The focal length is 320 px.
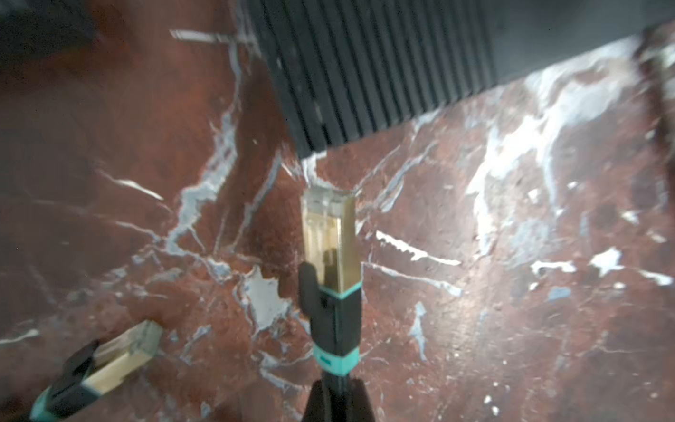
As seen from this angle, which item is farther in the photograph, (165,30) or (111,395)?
(111,395)

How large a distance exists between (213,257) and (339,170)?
5.0 centimetres

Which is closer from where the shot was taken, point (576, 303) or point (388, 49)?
point (388, 49)

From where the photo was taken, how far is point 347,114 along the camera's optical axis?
75 millimetres

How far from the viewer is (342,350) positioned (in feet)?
0.253

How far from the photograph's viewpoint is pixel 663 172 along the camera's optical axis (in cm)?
11.0

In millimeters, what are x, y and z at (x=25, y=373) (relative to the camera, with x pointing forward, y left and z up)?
(112, 109, -53)

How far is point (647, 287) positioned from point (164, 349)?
17.9 cm

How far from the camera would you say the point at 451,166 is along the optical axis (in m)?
0.106

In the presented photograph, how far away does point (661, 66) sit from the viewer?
103 mm

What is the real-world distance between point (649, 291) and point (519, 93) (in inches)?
3.48

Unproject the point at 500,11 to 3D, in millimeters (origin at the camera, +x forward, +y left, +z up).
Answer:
(74, -38, 43)

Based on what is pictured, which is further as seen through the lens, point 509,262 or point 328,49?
point 509,262

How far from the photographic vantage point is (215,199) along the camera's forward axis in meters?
0.104

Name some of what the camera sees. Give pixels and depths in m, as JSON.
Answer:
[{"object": "black ribbed switch", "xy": [380, 30], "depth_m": 0.072}, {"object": "gold plug", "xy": [329, 248], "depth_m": 0.071}]

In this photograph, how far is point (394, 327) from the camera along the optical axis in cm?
11.6

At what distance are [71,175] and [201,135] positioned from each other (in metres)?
0.042

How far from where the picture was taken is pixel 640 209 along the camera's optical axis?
0.369ft
